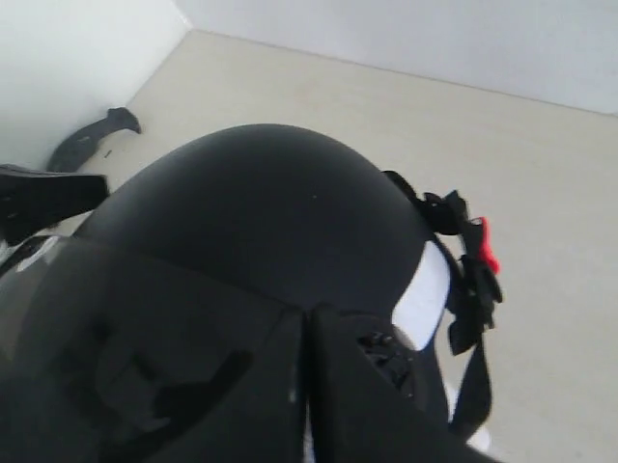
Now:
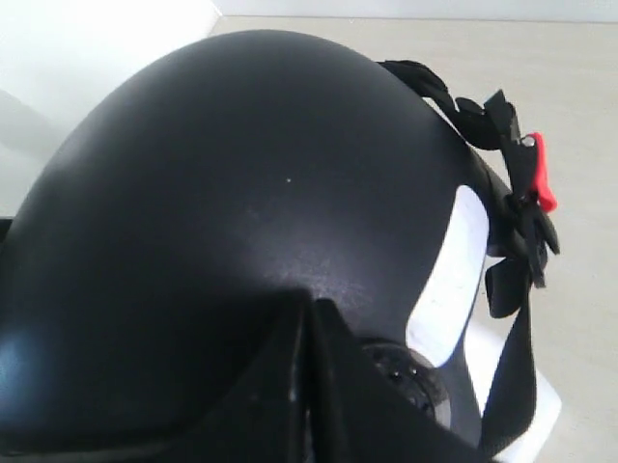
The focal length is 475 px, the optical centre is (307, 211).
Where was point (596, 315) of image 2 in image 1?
[510, 383]
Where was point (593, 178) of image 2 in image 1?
[514, 263]
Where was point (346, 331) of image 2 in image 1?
on the gripper
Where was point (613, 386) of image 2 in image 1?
[520, 445]
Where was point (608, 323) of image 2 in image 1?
[519, 390]
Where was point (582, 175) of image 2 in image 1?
[506, 258]
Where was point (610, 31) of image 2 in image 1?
[536, 138]
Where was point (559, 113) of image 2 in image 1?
[491, 202]
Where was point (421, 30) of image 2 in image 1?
[380, 109]
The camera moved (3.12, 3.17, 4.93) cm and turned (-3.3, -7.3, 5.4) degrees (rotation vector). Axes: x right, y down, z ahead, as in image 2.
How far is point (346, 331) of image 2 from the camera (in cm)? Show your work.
In image 1: it moves with the camera, so can't triangulate
Depth ≈ 9.9 cm
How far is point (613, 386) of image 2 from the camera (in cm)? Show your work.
In image 1: (520, 445)
Lens distortion: small
With the camera's turn undone = (520, 445) rotated by (3.3, 7.3, -5.4) degrees = (612, 402)
Parallax in y = 402 - 386 = 16 px
Pixels from centre = 402 - 211 = 191 px
Depth = (focal length · move down - pixels from centre · move ahead) / parallax = (475 · 3.17 - 191 · 4.93) / 16 = (1505.75 - 941.63) / 16 = 564.12 / 16 = 35.3 cm
